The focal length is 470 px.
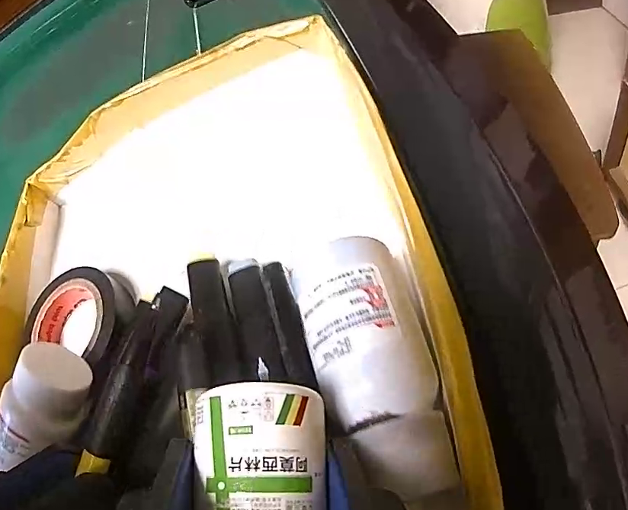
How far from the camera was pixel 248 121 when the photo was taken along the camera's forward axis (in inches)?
8.32

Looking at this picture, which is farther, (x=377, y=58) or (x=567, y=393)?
(x=377, y=58)

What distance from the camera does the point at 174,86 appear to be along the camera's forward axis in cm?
20.4

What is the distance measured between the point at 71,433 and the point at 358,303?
0.113 meters

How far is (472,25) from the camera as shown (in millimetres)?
943

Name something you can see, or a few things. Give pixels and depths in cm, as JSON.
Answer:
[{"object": "yellow-rimmed box", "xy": [313, 145], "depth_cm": 19.9}, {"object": "green-labelled bottle", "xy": [257, 463], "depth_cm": 9.4}]

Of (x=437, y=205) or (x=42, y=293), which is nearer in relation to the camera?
(x=437, y=205)

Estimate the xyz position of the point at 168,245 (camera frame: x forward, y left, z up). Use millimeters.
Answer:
(206, 66, 5)

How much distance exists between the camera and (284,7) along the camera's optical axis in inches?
11.30

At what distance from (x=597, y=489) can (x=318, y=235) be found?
137 mm

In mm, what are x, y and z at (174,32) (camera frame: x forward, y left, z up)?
(319, 100, 174)

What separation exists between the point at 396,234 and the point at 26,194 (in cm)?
19.8

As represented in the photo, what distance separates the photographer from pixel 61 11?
0.465 metres

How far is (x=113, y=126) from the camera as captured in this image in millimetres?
215

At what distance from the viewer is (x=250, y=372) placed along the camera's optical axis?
0.484 feet

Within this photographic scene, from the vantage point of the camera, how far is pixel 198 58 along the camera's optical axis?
0.644 ft

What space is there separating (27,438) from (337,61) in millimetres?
188

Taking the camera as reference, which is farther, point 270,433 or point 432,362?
point 432,362
